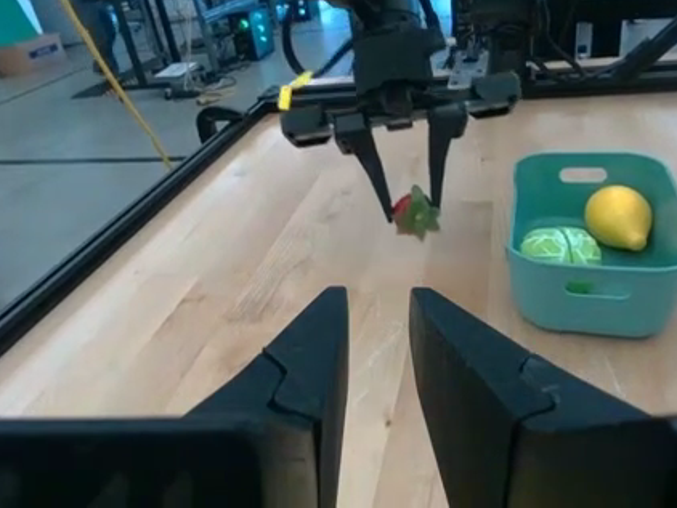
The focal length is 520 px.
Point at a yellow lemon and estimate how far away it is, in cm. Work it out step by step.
Pixel: (616, 213)
Opposite edges: (613, 247), (623, 185)
Apparent size = √((623 - 613)² + (247 - 185)²) = 63 px
Physical size ≈ 4.6 cm
Depth = focal length · physical size / apparent size = 520 · 4.6 / 63 = 38.0 cm
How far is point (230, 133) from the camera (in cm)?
72.6
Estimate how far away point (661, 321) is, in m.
0.300
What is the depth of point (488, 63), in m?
0.720
